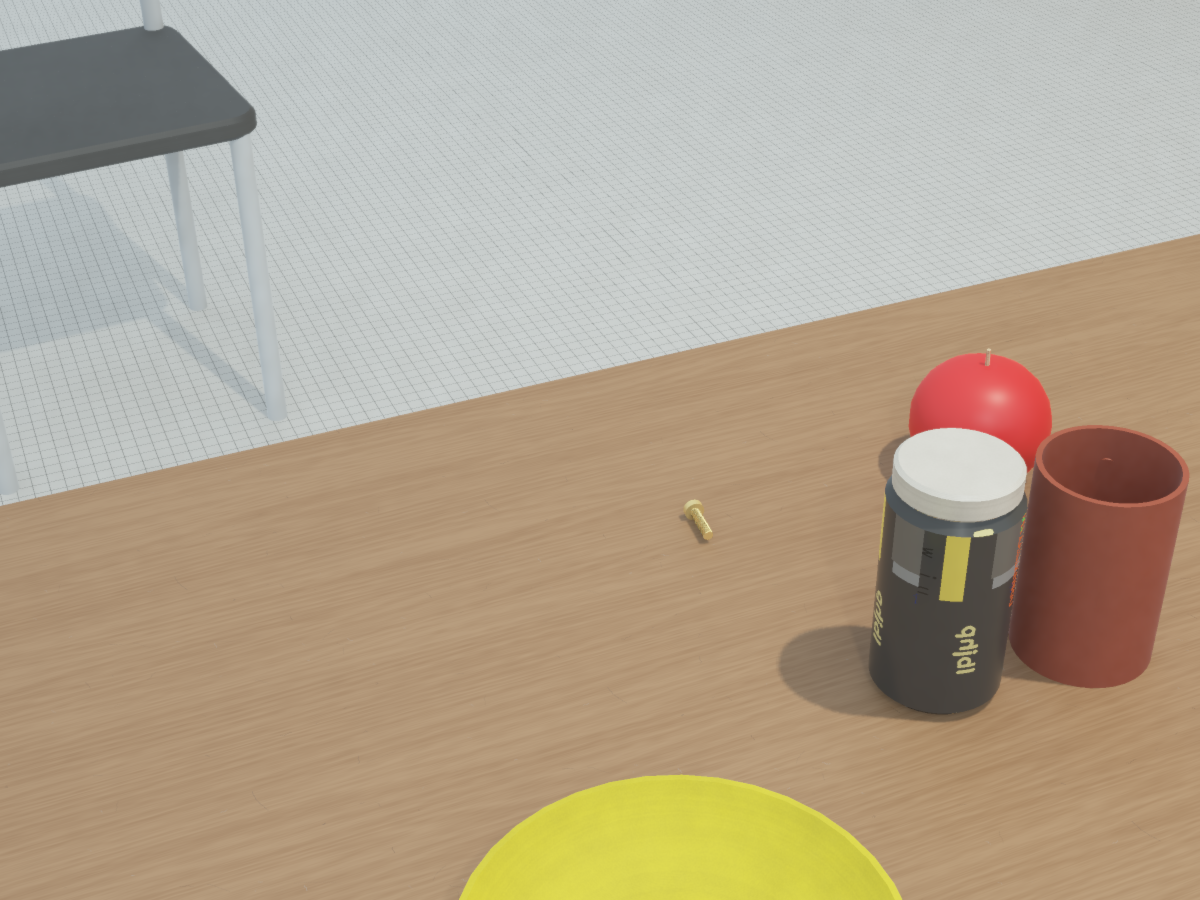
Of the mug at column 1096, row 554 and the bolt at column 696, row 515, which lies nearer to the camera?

the mug

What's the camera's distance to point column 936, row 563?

about 31.0 inches

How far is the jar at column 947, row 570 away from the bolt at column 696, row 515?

about 8.5 inches

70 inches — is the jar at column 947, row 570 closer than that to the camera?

yes

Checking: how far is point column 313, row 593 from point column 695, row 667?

about 8.5 inches

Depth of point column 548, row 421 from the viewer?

about 42.4 inches

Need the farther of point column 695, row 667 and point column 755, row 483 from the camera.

point column 755, row 483

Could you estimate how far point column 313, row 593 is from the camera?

about 36.7 inches

